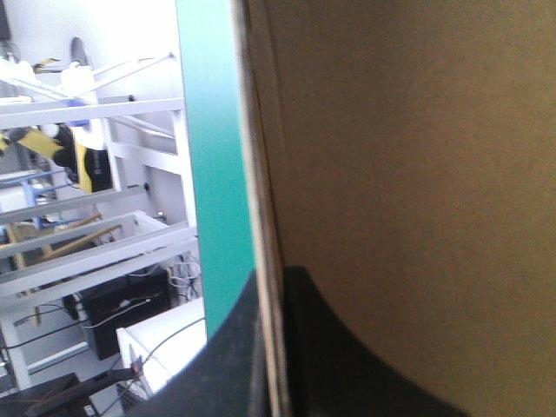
* **farther from camera (the spot at (21,179) vs the spot at (101,45)):** The spot at (21,179)
* **the spot at (285,294) z distance from camera:** 0.1 meters
* **the spot at (73,166) observed depth:** 3.4 meters
* **the spot at (168,274) z-depth:** 2.5 meters
